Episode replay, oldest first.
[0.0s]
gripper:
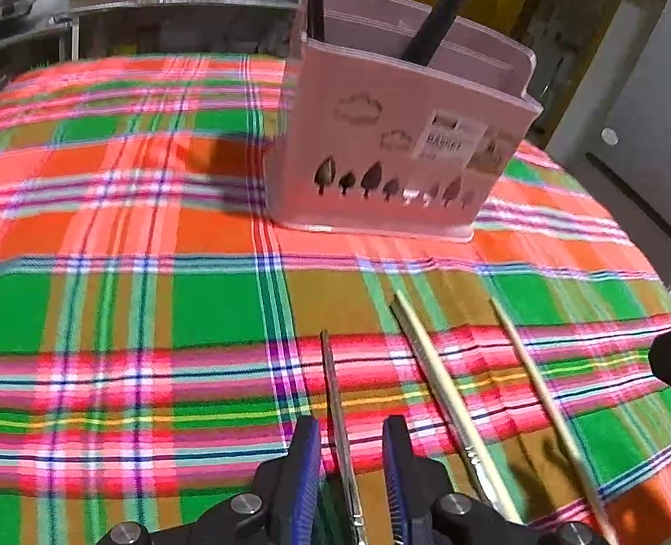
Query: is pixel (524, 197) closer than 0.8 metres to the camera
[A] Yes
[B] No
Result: A
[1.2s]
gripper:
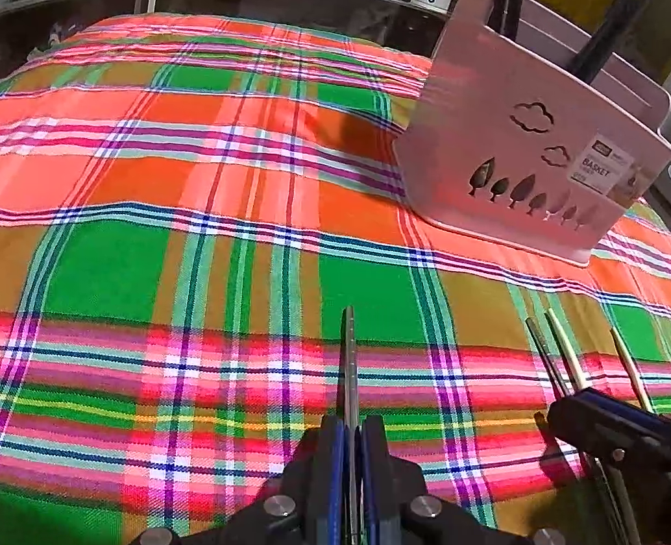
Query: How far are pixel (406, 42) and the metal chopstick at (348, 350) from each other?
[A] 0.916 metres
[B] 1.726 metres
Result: B
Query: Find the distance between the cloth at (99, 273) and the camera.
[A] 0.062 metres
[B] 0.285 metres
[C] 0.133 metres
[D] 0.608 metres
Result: C
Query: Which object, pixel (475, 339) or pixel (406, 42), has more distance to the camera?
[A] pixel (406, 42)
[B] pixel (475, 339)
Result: A
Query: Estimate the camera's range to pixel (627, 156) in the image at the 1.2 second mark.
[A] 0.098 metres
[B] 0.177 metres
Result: B
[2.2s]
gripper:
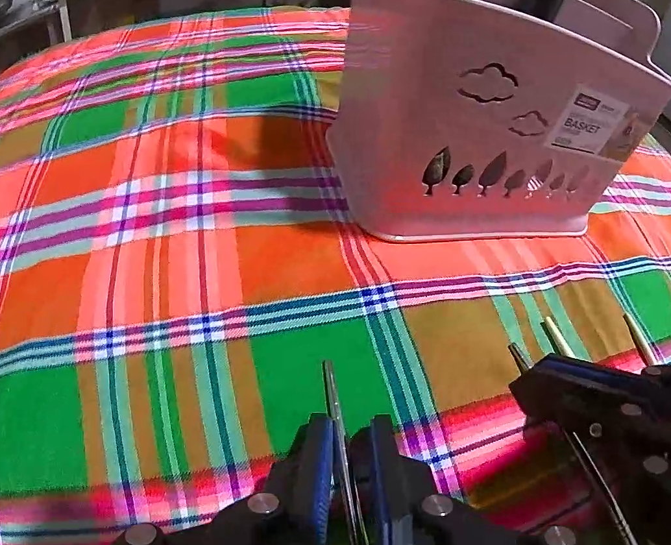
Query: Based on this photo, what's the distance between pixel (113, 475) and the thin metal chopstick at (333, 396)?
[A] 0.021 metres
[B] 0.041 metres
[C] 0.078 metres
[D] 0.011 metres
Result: C
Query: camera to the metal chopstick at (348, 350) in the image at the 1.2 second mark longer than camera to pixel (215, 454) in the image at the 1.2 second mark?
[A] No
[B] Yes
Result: B
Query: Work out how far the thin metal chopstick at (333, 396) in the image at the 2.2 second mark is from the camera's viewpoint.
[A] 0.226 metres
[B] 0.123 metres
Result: B
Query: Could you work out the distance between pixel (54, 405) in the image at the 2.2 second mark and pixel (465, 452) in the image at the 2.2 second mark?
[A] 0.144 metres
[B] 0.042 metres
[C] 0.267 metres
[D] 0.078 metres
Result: A
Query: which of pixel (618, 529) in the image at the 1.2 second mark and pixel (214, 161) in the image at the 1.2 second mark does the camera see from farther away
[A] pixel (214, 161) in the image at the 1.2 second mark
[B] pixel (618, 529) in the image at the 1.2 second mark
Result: A
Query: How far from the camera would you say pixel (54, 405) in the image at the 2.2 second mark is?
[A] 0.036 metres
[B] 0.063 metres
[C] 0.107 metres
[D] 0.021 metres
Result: C
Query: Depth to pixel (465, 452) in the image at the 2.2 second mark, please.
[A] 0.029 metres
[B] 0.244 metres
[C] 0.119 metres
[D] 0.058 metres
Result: C
